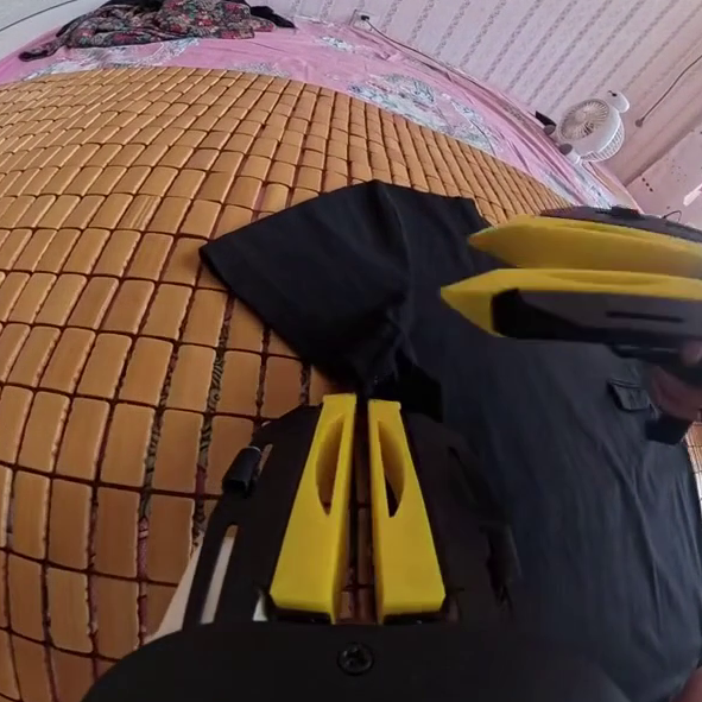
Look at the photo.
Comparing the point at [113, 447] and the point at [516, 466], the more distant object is the point at [516, 466].
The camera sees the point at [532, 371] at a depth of 243 mm.
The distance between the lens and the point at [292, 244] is 221 mm.
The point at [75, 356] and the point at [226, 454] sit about 95 mm from each other.
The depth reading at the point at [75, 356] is 139 mm.
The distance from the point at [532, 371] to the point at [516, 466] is 87 mm.
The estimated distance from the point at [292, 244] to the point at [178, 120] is 221 mm.
